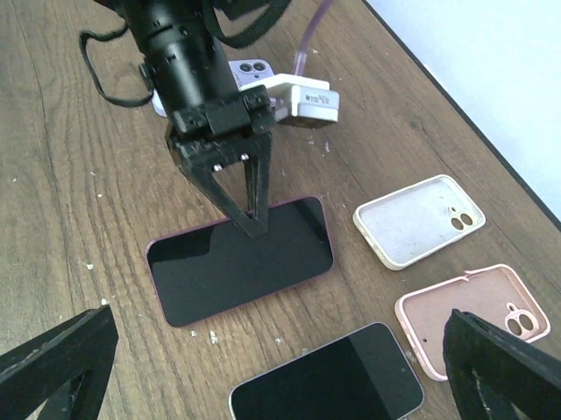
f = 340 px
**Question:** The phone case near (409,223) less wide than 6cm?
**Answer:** No.

